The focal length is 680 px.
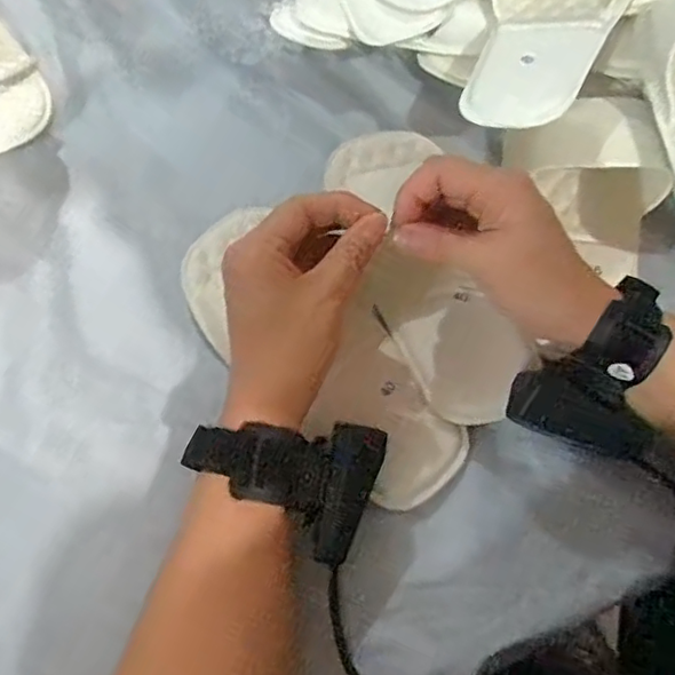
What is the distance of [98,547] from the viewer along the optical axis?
39.8 centimetres

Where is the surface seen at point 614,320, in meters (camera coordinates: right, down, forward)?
(0.144, -0.009, 0.355)

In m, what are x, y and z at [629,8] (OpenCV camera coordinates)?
(0.203, -0.228, 0.455)

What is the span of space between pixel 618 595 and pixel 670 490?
0.212 ft

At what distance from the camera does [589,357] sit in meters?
0.369

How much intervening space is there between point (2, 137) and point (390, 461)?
0.383 metres

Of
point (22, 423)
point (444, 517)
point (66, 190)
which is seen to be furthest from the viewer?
point (66, 190)

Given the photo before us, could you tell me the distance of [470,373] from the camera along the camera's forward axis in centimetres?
41.2

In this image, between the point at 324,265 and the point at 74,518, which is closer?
the point at 324,265

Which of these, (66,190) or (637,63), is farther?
(66,190)

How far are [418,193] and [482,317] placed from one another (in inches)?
4.04

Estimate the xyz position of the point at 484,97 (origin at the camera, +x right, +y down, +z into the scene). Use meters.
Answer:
(0.101, -0.164, 0.454)

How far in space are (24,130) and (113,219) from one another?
0.107m

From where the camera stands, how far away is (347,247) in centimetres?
36.0

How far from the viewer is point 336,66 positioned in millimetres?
572

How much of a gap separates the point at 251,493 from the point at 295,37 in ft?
1.269

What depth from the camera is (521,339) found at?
0.414m

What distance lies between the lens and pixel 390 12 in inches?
19.89

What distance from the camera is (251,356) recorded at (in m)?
0.342

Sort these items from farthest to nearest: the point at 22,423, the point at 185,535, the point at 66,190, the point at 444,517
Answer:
the point at 66,190 > the point at 22,423 > the point at 444,517 > the point at 185,535

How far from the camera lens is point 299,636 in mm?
339

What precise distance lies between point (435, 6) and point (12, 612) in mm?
483

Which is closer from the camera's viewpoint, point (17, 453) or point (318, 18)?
point (17, 453)
